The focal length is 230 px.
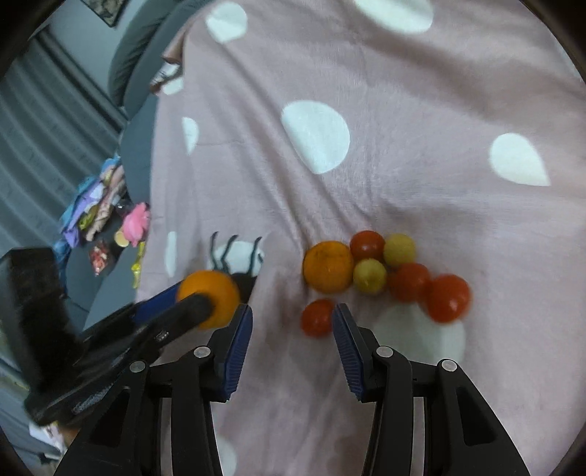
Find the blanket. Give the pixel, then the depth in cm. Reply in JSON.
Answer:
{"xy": [366, 110], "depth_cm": 16.2}

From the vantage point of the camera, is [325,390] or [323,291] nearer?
[325,390]

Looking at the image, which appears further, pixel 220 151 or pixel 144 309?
pixel 220 151

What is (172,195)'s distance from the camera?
31.6cm

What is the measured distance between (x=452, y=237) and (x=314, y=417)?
0.16 m

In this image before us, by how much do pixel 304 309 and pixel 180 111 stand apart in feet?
1.13

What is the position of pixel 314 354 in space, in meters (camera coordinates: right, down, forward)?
(0.016, 0.076, 0.154)

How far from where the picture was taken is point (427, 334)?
0.396 ft

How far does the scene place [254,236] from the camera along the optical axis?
20.8 centimetres

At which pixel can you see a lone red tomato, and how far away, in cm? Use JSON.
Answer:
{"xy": [317, 318], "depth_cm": 15.6}

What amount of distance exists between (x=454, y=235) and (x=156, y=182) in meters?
0.42

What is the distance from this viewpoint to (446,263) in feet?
0.45

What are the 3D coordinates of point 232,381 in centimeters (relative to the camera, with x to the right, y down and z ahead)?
(-2.1, 4.7, 7.0)

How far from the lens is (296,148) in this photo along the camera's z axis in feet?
0.62

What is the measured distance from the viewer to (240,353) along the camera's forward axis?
0.09 metres

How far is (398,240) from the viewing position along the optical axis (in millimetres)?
149

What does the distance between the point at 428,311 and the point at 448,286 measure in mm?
21

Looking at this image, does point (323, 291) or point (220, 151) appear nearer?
point (323, 291)

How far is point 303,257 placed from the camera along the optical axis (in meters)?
0.18
